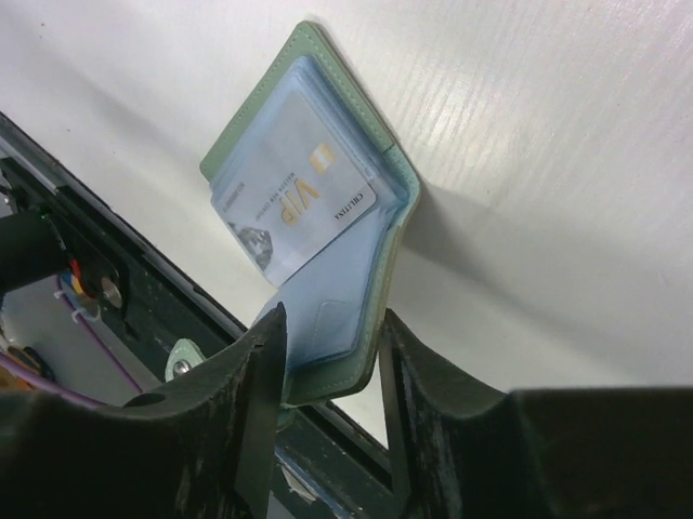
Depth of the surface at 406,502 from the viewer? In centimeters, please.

8.6

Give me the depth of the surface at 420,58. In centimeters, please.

14.3

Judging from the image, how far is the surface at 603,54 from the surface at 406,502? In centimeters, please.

12.3

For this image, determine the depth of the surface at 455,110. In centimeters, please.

14.3

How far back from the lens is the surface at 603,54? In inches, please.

4.5

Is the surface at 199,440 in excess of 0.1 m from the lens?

no

